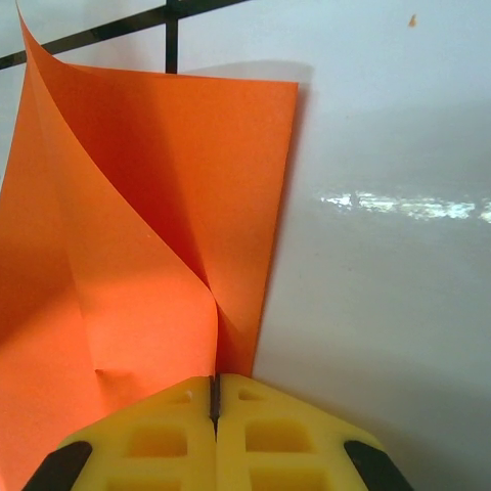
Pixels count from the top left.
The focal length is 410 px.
Quick one: depth of the paper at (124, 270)? 98 millimetres
distance left right from fingers to the paper? 22 millimetres left
